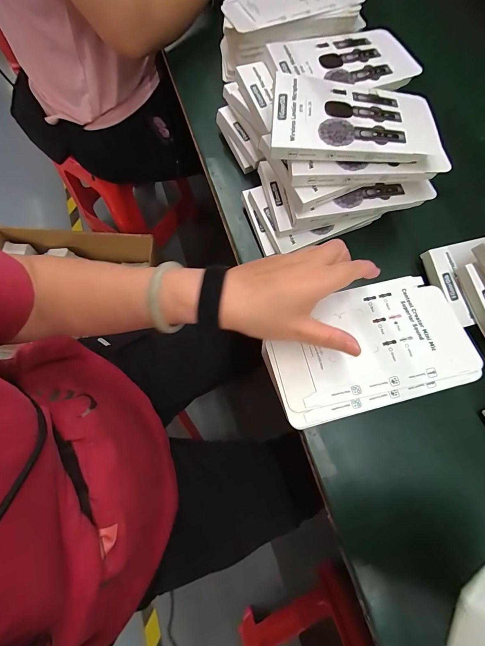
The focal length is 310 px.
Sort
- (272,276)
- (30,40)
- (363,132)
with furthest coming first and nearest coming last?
(30,40), (363,132), (272,276)

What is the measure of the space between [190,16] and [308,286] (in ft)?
1.979

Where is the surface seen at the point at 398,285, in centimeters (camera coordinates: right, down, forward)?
(17.3, -4.1, 35.0)

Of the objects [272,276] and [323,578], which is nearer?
[272,276]

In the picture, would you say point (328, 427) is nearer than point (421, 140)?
No

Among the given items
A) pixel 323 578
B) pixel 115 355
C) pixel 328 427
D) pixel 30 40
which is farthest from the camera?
pixel 323 578

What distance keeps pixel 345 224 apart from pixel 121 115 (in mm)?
589

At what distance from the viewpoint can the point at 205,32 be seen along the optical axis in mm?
579

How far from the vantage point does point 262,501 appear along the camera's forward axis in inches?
22.88

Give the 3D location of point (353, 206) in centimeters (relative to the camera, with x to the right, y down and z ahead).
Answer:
(12.8, -13.5, 36.5)

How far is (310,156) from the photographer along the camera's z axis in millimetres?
318

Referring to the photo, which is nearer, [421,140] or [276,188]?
[421,140]

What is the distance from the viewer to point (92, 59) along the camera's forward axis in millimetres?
566

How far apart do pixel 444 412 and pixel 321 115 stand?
13.91 inches

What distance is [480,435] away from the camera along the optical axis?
351mm

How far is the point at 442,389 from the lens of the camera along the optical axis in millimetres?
306

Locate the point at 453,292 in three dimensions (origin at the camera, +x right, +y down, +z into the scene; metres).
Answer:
(0.255, -0.036, 0.382)

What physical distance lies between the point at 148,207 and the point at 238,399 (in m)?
0.911

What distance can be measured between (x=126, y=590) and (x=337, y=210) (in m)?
0.504

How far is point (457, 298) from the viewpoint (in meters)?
0.381

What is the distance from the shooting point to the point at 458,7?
80.8cm

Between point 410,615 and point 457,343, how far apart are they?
28.7cm

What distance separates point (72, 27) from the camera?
516mm
